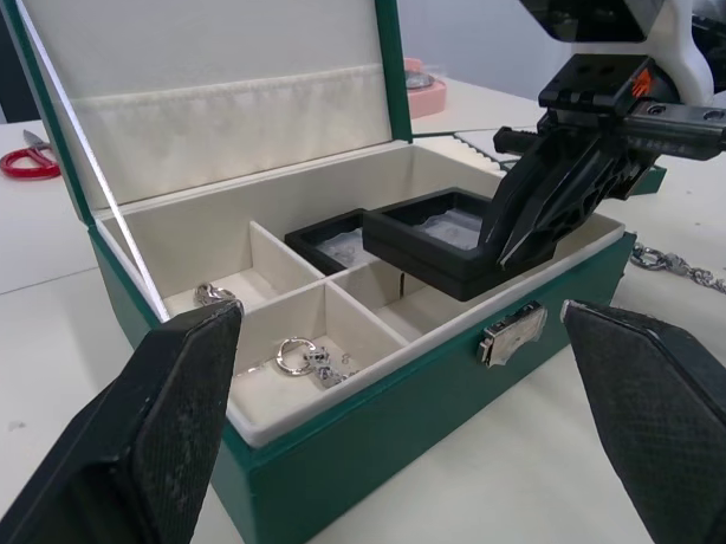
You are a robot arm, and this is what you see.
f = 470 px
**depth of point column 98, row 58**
Measured from the camera, point column 98, row 58 is 23.1 cm away.

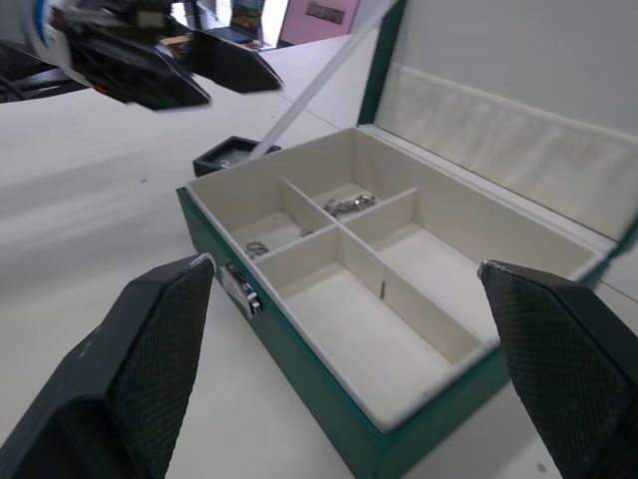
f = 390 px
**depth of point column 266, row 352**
Measured from the camera, point column 266, row 352 is 24.9 cm away.

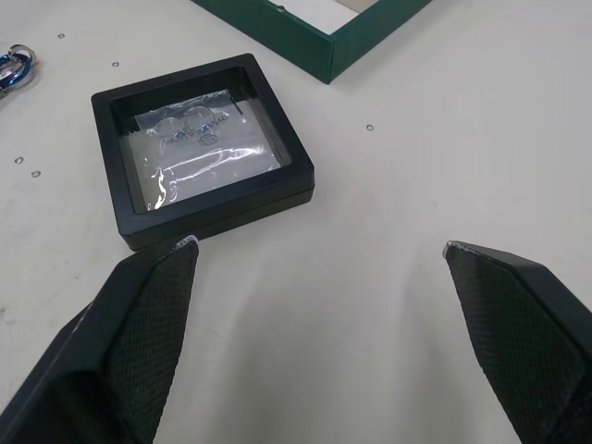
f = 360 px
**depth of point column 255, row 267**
Measured from the camera, point column 255, row 267 is 13.1 cm away.

